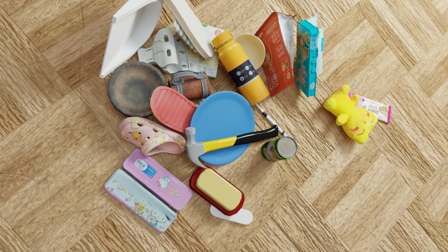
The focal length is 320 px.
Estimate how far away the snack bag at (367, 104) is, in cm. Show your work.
Edges: (347, 95), (390, 112)
Physical span parallel to the image plane ≈ 16.8 cm
Span in the image = sqrt((390 - 347)^2 + (112 - 95)^2) = 46 px
Distance from the camera = focal length * physical span / span in the image = 320 * 16.8 / 46 = 116.9 cm
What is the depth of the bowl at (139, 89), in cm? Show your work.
Edges: (107, 85), (166, 85)
Physical span parallel to the image plane ≈ 16.9 cm
Span in the image = 166 - 107 = 59 px
Distance from the camera = focal length * physical span / span in the image = 320 * 16.9 / 59 = 91.7 cm
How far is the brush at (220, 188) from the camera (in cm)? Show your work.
Edges: (193, 172), (240, 208)
Physical span parallel to the image plane ≈ 17.4 cm
Span in the image = sqrt((240 - 193)^2 + (208 - 172)^2) = 59 px
Distance from the camera = focal length * physical span / span in the image = 320 * 17.4 / 59 = 94.4 cm
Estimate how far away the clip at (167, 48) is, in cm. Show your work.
Edges: (137, 51), (187, 51)
Physical span parallel to the image plane ≈ 14.4 cm
Span in the image = 187 - 137 = 50 px
Distance from the camera = focal length * physical span / span in the image = 320 * 14.4 / 50 = 92.2 cm
